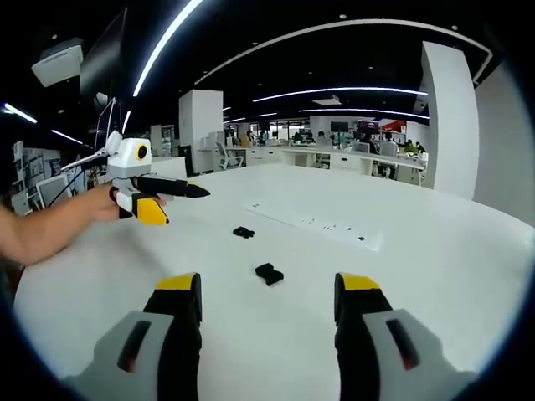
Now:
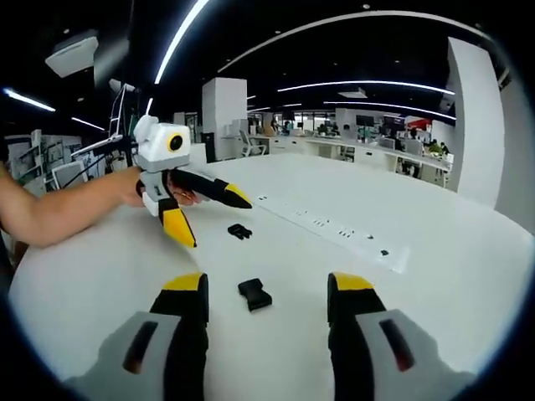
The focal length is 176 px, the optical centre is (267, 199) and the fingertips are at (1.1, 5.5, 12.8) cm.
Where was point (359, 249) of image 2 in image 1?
[339, 236]
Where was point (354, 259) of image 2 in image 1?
[334, 245]
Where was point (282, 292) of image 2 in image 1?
[279, 281]
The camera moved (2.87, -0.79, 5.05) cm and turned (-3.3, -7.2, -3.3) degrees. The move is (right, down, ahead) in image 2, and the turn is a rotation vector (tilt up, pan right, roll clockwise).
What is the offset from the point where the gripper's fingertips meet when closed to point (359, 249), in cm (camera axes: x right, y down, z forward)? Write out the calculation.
In image 1: (339, 236)
Lens distortion: too large to triangulate
Depth by eye ≈ 18.2 cm
Right of the camera ≈ 10.9 cm
Down from the camera ≈ 5.9 cm
From the fingertips = (right, down, depth) - fingertips = (10.9, 5.9, 18.2) - (1.1, 5.5, 12.8) = (9.8, 0.4, 5.4) cm
Would closing now pinch that exact spot? no
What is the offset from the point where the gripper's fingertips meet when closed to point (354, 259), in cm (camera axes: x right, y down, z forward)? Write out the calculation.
In image 1: (334, 245)
Lens distortion: too large to triangulate
Depth by eye ≈ 16.6 cm
Right of the camera ≈ 9.4 cm
Down from the camera ≈ 6.5 cm
From the fingertips = (right, down, depth) - fingertips = (9.4, 6.5, 16.6) - (1.1, 5.5, 12.8) = (8.3, 1.0, 3.8) cm
Would closing now pinch that exact spot? no
